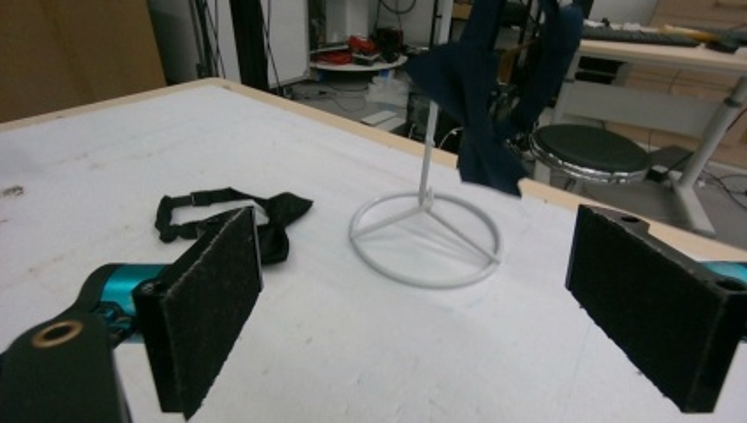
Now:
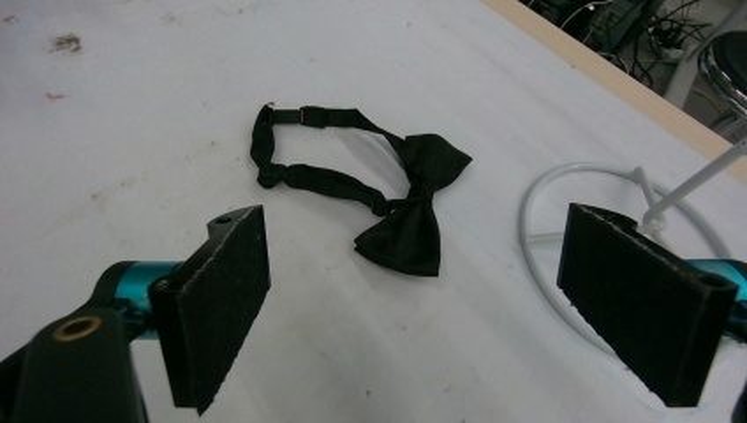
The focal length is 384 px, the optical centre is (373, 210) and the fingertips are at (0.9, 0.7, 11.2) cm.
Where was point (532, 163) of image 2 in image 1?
[360, 199]
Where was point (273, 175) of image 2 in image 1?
[171, 231]
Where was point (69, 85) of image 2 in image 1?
[13, 213]
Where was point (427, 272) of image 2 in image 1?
[277, 258]
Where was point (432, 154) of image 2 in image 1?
[285, 200]
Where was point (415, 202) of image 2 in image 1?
[270, 225]
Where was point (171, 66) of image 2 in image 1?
[95, 191]
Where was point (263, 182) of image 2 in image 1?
[164, 237]
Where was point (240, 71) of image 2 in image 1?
[148, 185]
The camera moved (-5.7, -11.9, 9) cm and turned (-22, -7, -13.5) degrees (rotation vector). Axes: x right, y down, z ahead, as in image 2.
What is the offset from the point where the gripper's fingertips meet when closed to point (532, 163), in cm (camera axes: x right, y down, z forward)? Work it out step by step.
Match in image 1: (360, 199)
Lens distortion: small
With the camera's turn undone = (360, 199) rotated by (22, 7, 13.5) degrees = (430, 46)
Disparity in y = 46 − 163 = -117 px
Pixels from centre = 46 − 210 = -164 px
Depth = (focal length × move down − pixels from centre × move ahead) / disparity = (384 × (-11.9) − (-164) × 9) / (-117) = (-4569.6 − (-1476)) / (-117) = -3093.6 / (-117) = 26.4 cm
Right of the camera = (x − centre x) × depth / focal length = (532 − 373) × 26.4 / 384 = 10.9 cm
Down from the camera = (y − centre y) × depth / focal length = (163 − 210) × 26.4 / 384 = -3.2 cm
From the fingertips = (right, down, depth) − fingertips = (10.9, -3.2, 26.4) − (0.9, 0.7, 11.2) = (10.0, -3.9, 15.2) cm
Is that point where the fingertips would close? no
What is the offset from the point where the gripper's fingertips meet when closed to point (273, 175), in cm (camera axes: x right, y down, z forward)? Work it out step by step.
Match in image 1: (171, 231)
Lens distortion: small
With the camera's turn undone = (171, 231) rotated by (22, 7, 13.5) degrees = (233, 38)
Disparity in y = 38 − 175 = -137 px
Pixels from centre = 38 − 210 = -172 px
Depth = (focal length × move down − pixels from centre × move ahead) / disparity = (384 × (-11.9) − (-172) × 9) / (-137) = (-4569.6 − (-1548)) / (-137) = -3021.6 / (-137) = 22.1 cm
Right of the camera = (x − centre x) × depth / focal length = (273 − 373) × 22.1 / 384 = -5.8 cm
Down from the camera = (y − centre y) × depth / focal length = (175 − 210) × 22.1 / 384 = -2.0 cm
From the fingertips = (right, down, depth) − fingertips = (-5.8, -2.0, 22.1) − (0.9, 0.7, 11.2) = (-6.7, -2.7, 10.9) cm
Is that point where the fingertips would close? no
